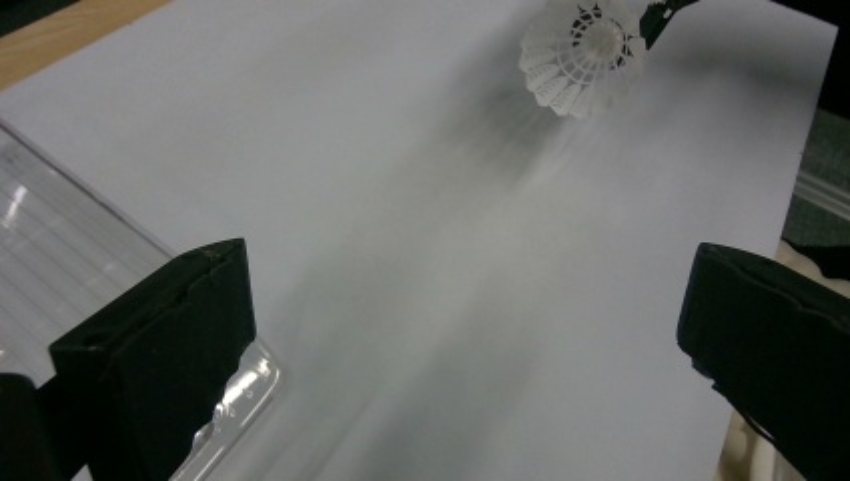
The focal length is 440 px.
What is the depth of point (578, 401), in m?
0.22
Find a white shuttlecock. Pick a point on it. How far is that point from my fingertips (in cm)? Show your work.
Where the fingertips would meet: pixel (462, 269), depth ≈ 11.4 cm
White shuttlecock: pixel (582, 45), depth ≈ 26.3 cm
Forward = object depth - fingertip depth = 26.3 - 11.4 = 14.9 cm
Right of the fingertips ≈ 8.6 cm
Down from the fingertips ≈ -12.6 cm
Straight-line distance = sqrt(forward^2 + right^2 + down^2) = sqrt(14.9^2 + 8.6^2 + (-12.6)^2) = 21.3 cm
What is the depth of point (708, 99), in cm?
34.9
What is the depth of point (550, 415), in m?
0.21
